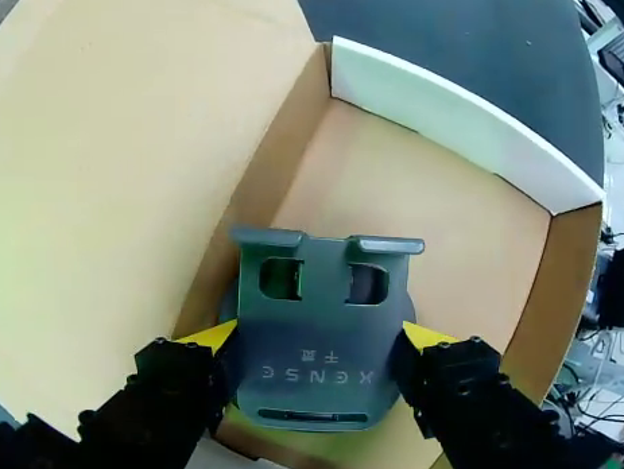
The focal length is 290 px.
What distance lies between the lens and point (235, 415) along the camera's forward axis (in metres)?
0.114

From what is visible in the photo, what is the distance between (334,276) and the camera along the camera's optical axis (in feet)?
0.294

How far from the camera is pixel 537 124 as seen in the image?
0.125 m

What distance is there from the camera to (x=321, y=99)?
0.112m

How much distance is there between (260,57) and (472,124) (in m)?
0.108

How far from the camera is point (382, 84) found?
0.099 meters

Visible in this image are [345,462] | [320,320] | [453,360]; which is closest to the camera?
[453,360]

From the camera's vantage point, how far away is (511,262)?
0.119 metres

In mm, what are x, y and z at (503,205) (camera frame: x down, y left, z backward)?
(-13, -96, -120)

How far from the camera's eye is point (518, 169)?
0.103m

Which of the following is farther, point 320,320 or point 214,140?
point 214,140

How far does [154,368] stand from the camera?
6.5cm

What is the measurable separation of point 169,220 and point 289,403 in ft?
0.309

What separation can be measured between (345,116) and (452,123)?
48 mm

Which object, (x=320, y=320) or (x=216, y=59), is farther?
(x=216, y=59)

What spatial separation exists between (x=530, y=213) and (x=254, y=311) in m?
0.143

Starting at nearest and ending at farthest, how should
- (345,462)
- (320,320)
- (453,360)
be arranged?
(453,360) → (320,320) → (345,462)

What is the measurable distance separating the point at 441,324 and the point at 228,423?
0.114 m

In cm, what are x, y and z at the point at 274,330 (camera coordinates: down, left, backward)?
(3.2, 1.2, -9.0)

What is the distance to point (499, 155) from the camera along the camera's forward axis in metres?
0.102

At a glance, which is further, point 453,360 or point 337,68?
point 337,68

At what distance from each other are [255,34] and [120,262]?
141mm

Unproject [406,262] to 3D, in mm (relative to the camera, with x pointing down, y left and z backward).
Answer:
(9, -31, -91)
